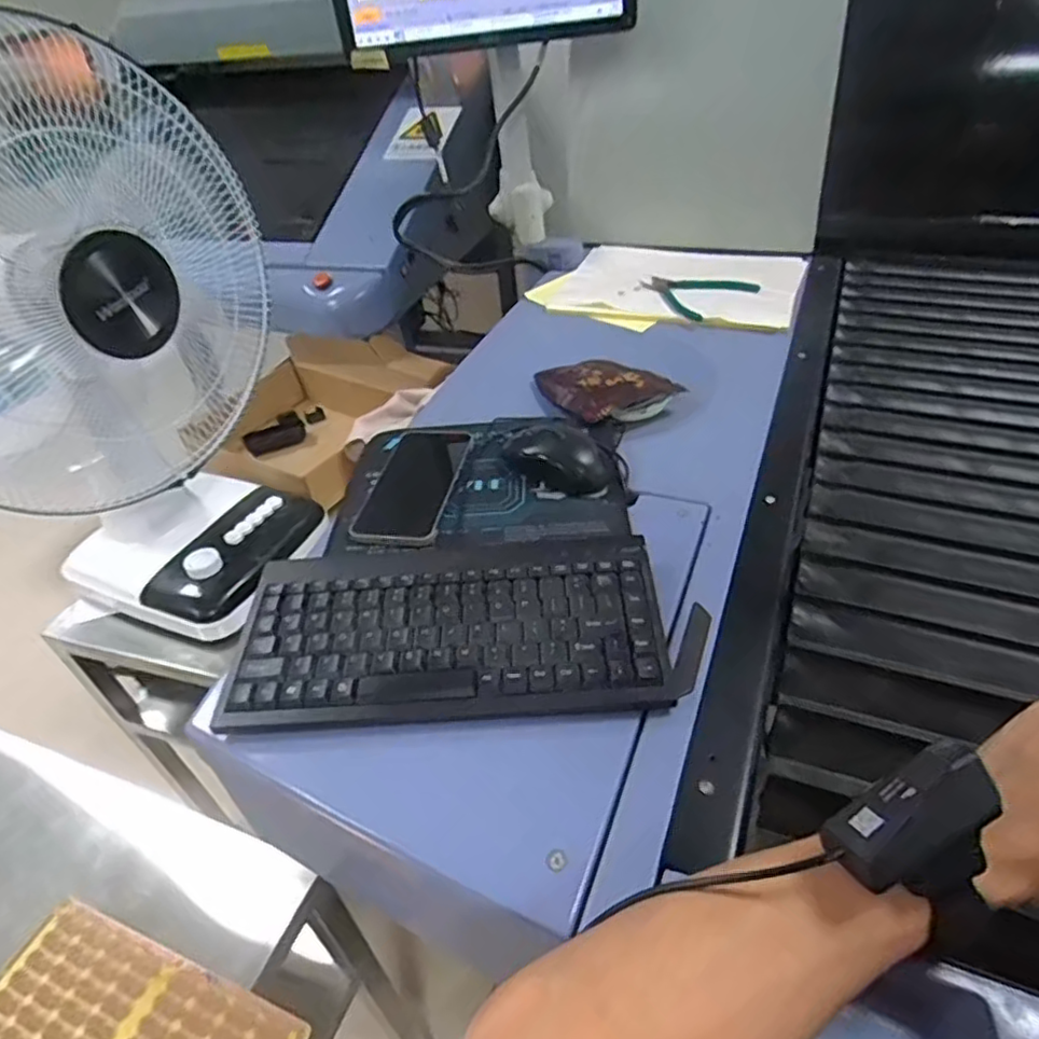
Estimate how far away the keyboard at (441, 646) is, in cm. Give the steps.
Edges: (227, 676), (668, 649)
True span across the view ≈ 31.7 cm
Span in pixels = √((668 - 227)² + (676 - 649)²) = 442 px
Focal length ≈ 680 px
Depth = focal length × true span / span in pixels = 680 × 31.7 / 442 = 48.8 cm
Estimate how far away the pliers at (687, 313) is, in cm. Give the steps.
Edges: (641, 285), (760, 291)
True span across the view ≈ 15.8 cm
Span in pixels = √((760 - 641)² + (291 - 285)²) = 119 px
Depth = focal length × true span / span in pixels = 680 × 15.8 / 119 = 90.3 cm
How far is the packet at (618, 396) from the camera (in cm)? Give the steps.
Edges: (539, 392), (685, 389)
True span across the view ≈ 16.5 cm
Span in pixels = √((685 - 539)² + (392 - 389)²) = 146 px
Depth = focal length × true span / span in pixels = 680 × 16.5 / 146 = 76.8 cm
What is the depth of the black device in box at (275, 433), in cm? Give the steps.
Edges: (245, 448), (304, 422)
True span across the view ≈ 12.0 cm
Span in pixels = √((304 - 245)² + (448 - 422)²) = 64 px
Depth = focal length × true span / span in pixels = 680 × 12.0 / 64 = 127.5 cm
